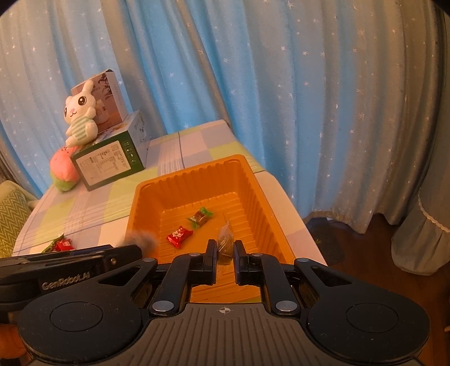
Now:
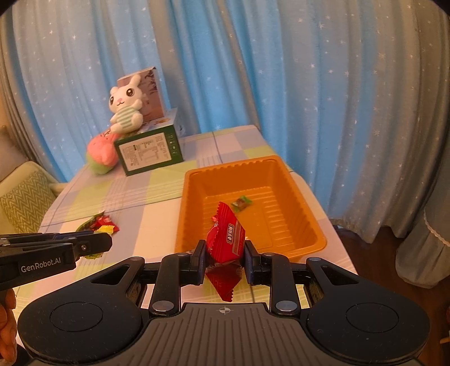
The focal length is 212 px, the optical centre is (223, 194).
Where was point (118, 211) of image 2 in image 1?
[78, 233]
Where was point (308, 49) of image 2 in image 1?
[277, 31]
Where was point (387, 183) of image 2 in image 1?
[377, 170]
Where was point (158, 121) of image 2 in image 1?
[115, 128]
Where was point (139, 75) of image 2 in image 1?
[91, 80]
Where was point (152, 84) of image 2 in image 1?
[107, 89]
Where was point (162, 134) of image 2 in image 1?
[117, 142]
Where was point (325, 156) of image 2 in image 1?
[306, 146]
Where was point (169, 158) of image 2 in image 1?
[129, 167]
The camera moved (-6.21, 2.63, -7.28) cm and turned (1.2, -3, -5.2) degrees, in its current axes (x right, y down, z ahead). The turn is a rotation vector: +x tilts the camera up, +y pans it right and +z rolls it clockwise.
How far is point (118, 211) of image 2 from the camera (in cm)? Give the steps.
Same point in image 1: (78, 233)
Lens distortion: too large to triangulate
Estimated depth ≈ 51.2 cm
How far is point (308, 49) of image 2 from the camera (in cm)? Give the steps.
Same point in image 1: (277, 31)
Lens distortion: too large to triangulate
Estimated depth ≈ 62.4 cm
